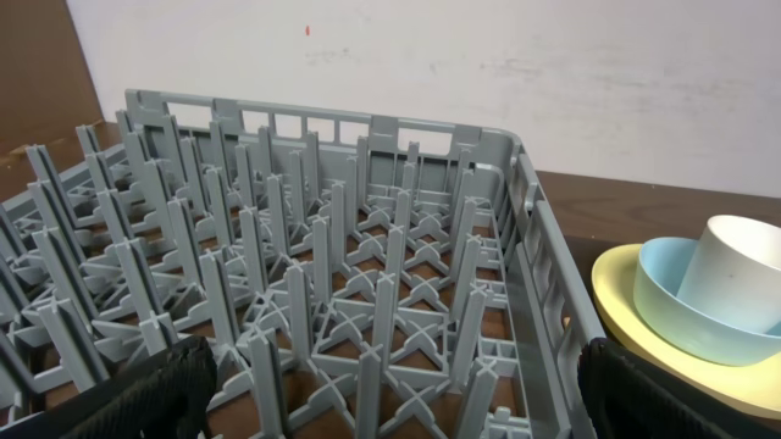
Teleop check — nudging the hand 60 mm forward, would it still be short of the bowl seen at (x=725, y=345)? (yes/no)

yes

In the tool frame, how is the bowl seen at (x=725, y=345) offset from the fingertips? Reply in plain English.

Using the gripper's own axes, the move from the fingertips to the bowl seen at (x=725, y=345) is 0.238 m to the right, 0.132 m down and 0.143 m forward.

